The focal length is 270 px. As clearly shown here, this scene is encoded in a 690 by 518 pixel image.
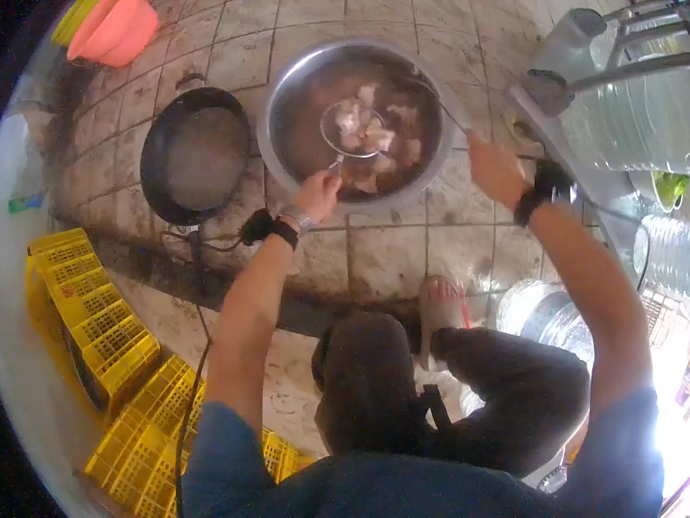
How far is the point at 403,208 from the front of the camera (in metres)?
0.633

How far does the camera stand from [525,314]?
64.5 centimetres

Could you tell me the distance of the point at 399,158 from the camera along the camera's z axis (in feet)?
1.850

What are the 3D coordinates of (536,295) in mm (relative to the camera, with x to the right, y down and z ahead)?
(595, 117, 664)

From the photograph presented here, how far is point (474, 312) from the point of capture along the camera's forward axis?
70.9cm

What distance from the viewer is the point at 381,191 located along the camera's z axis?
60.0 centimetres

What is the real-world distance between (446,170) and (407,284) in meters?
0.319

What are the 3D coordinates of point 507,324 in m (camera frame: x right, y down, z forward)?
(0.473, 0.196, 0.656)

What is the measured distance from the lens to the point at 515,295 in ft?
2.240

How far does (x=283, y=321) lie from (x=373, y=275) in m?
0.275

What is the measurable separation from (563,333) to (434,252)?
1.297 ft

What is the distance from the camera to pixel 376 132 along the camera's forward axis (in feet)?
1.627

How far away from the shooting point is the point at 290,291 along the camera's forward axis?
68.5 centimetres

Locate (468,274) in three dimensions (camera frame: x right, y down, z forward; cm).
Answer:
(33.9, 4.2, 67.6)

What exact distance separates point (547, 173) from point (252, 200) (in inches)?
24.25

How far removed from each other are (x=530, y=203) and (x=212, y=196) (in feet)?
2.197

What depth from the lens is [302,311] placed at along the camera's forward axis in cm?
69.6

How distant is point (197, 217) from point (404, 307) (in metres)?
0.615
